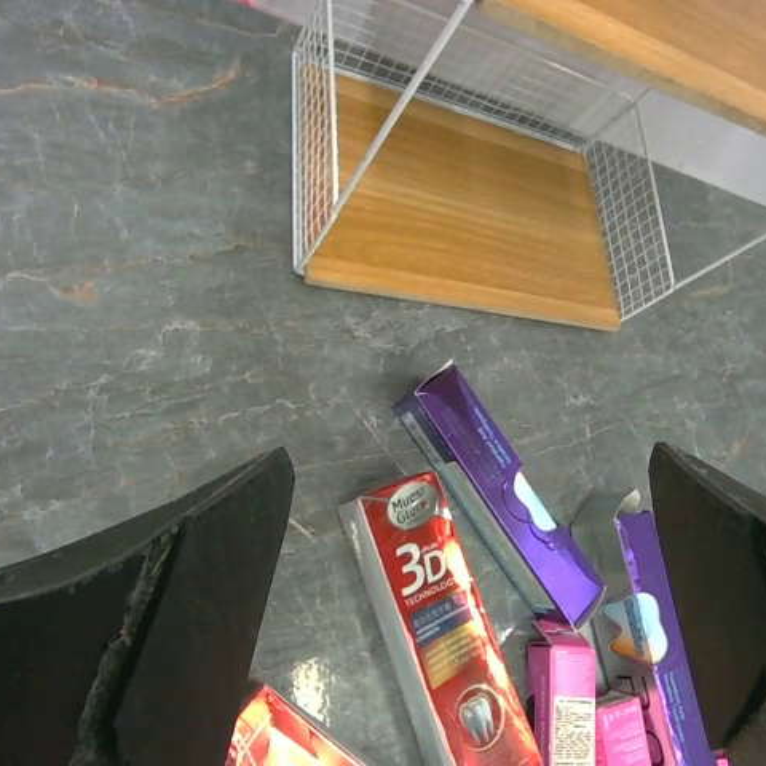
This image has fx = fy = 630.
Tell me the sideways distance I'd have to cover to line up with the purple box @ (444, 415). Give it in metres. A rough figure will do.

Roughly 0.02 m left for the purple box @ (444, 415).

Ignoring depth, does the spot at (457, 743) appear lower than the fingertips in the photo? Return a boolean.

True.

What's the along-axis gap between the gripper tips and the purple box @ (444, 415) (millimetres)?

It's 164 mm.

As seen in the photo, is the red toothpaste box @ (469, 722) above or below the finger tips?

The red toothpaste box @ (469, 722) appears below the finger tips in the photo.

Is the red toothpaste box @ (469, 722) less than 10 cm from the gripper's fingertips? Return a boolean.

False

